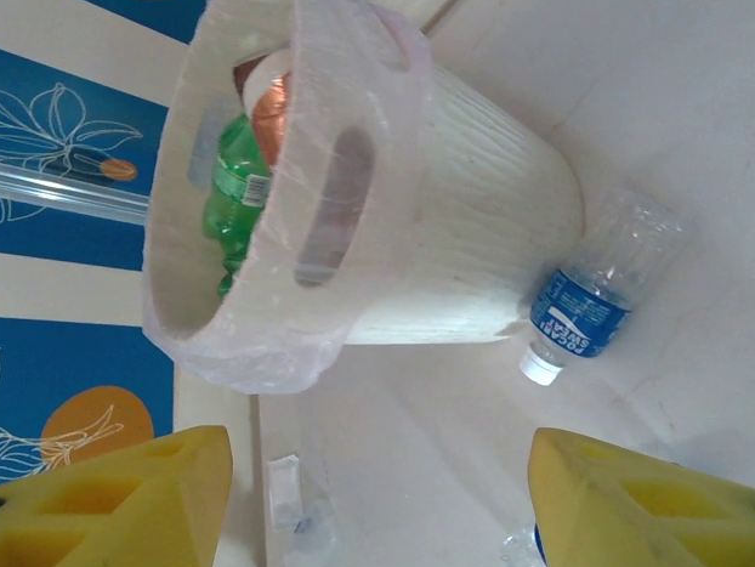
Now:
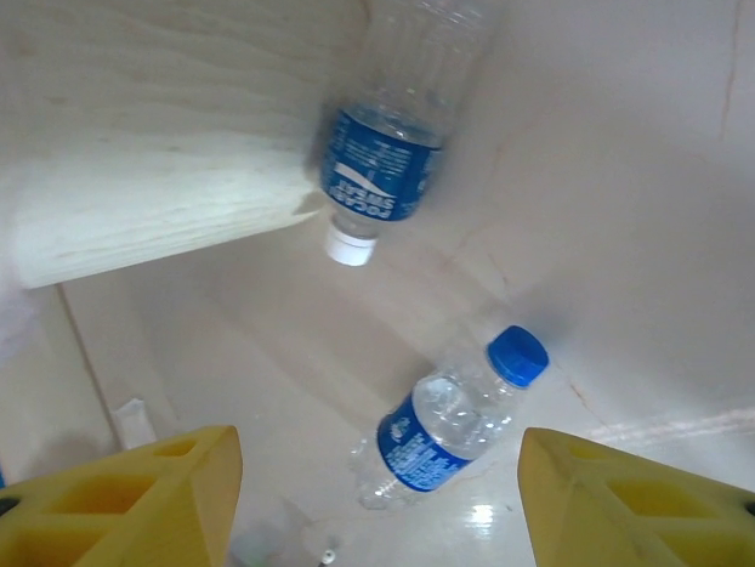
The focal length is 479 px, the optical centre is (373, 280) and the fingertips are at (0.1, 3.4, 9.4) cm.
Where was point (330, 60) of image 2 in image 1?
[556, 235]
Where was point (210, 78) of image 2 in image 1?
[489, 240]
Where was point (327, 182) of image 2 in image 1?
[538, 318]
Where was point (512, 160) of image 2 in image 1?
[691, 332]
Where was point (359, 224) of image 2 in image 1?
[553, 353]
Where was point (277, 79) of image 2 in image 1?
[522, 245]
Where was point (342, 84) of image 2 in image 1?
[560, 252]
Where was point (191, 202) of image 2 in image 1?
[448, 312]
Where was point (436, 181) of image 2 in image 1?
[622, 336]
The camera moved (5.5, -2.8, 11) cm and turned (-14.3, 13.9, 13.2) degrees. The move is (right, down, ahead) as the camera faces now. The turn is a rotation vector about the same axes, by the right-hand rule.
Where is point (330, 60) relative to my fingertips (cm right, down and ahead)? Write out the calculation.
Same point in image 1: (556, 235)
Lens distortion: small
Corrected for the turn = (556, 235) rotated by (14.3, -13.9, -13.2) degrees = (411, 87)
Parallax in x = 411 - 330 = 81 px
Pixels from centre = 411 - 373 = 38 px
Depth = (focal length * move right - pixels from centre * move ahead) / parallax = (479 * 5.5 - 38 * 11) / 81 = (2634.5 - 418) / 81 = 2216.5 / 81 = 27.4 cm
Right of the camera ≈ -2.5 cm
Down from the camera ≈ -12.7 cm
Offset = (right, down, depth) - fingertips = (-2.5, -12.7, 27.4) - (0.1, 3.4, 9.4) = (-2.6, -16.1, 18.0) cm
Between the fingers? no
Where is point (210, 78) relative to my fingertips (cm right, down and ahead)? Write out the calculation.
Same point in image 1: (489, 240)
Lens distortion: small
Corrected for the turn = (489, 240) rotated by (14.3, -13.9, -13.2) degrees = (348, 104)
Parallax in x = 348 - 210 = 138 px
Pixels from centre = 348 - 373 = -25 px
Depth = (focal length * move right - pixels from centre * move ahead) / parallax = (479 * 5.5 - (-25) * 11) / 138 = (2634.5 - (-275)) / 138 = 2909.5 / 138 = 21.1 cm
Right of the camera ≈ -7.2 cm
Down from the camera ≈ -9.0 cm
Offset = (right, down, depth) - fingertips = (-7.2, -9.0, 21.1) - (0.1, 3.4, 9.4) = (-7.3, -12.4, 11.7) cm
Between the fingers? no
